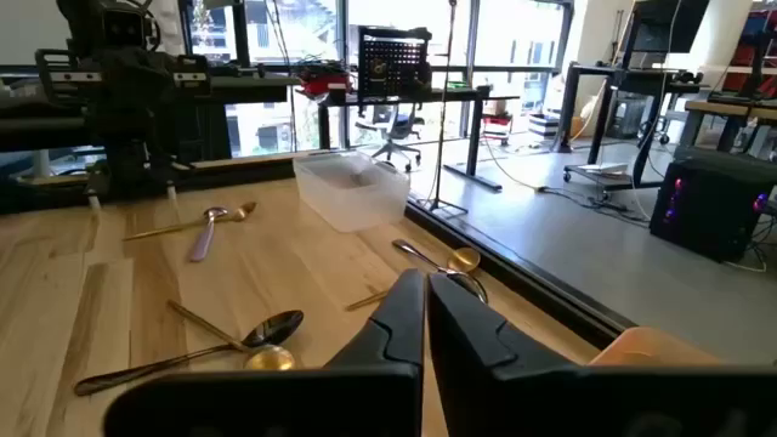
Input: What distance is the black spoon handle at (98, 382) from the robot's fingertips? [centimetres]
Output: Around 32.1 cm, I'd say.
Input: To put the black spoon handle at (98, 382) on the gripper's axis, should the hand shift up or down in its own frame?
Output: You'd move down.
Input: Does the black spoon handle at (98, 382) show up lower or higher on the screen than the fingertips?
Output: In the image, the black spoon handle at (98, 382) appears lower than the fingertips.
